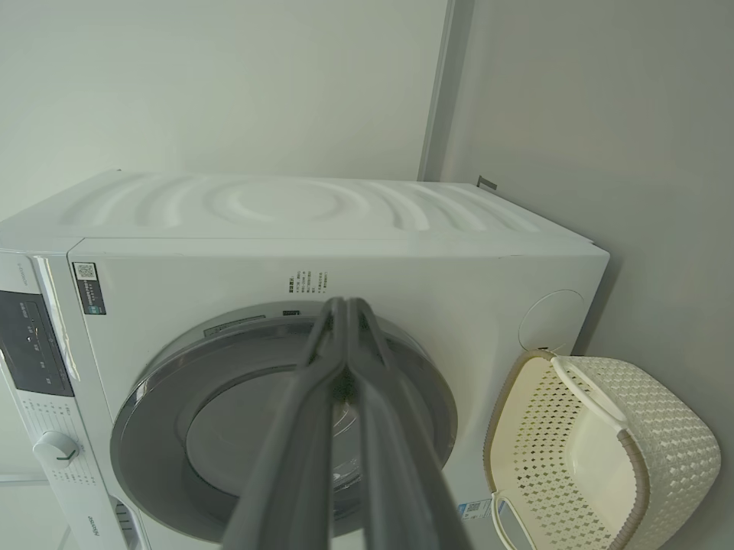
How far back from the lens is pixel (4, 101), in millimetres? Pixel (4, 101) is at a depth of 808 mm.
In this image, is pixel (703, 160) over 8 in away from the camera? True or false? true
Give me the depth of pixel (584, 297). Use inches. The camera is separated from pixel (584, 297) by 21.3 in.
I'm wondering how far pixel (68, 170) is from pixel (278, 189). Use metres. Between pixel (278, 189) and pixel (68, 170), the distance is 0.618 m.
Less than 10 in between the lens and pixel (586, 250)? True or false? false
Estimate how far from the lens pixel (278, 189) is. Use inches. From the viewpoint of this photo, pixel (278, 189) is 28.8 in away.
